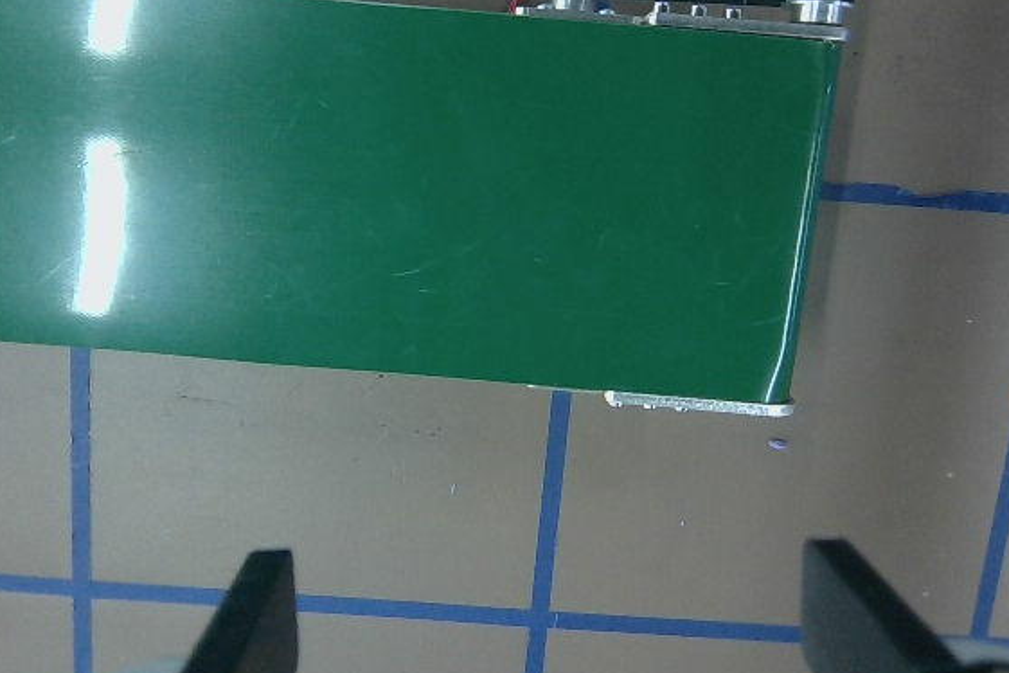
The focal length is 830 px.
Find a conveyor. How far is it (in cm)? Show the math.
Location: (349, 202)
Edge pixels: (360, 370), (377, 5)
Span in pixels = √((377 - 360)² + (370 - 5)²) = 365 px
True span ≈ 15.0 cm
Distance from the camera = focal length × true span / span in pixels = 830 × 15.0 / 365 = 34.1 cm
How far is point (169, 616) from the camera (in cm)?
44.7
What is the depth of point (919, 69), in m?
0.397
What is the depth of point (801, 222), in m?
0.344
